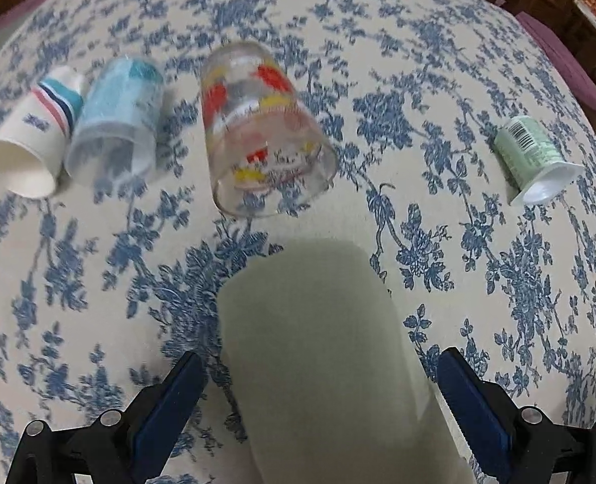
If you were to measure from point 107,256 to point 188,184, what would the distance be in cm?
6.8

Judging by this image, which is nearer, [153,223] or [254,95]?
[254,95]

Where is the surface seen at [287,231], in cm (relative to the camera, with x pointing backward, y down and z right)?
(-18.0, -0.6, -0.6)

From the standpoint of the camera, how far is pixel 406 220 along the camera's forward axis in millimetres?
191

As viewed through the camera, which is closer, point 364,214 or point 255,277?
point 255,277

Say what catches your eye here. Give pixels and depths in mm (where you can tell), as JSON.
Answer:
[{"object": "tall grey-green cup", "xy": [342, 378], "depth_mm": 142}, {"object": "printed glass", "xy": [262, 134]}, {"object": "green yoghurt pot", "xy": [534, 159], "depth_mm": 178}, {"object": "light blue cup", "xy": [120, 121], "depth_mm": 137}, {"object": "white striped paper cup", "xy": [40, 139]}]

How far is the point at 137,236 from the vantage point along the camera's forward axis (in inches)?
6.59

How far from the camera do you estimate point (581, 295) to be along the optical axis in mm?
192

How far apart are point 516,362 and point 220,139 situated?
0.23m

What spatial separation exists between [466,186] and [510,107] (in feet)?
0.54

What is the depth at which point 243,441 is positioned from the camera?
0.451 ft

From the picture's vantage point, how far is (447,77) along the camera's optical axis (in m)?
0.26

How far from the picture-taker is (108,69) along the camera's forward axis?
0.493 ft

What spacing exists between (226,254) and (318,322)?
64 millimetres

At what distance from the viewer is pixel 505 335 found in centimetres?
17.2

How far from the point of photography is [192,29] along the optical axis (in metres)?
0.24

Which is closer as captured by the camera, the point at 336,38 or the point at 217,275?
the point at 217,275

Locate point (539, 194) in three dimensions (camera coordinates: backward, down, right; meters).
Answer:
(-0.208, -0.048, 0.212)
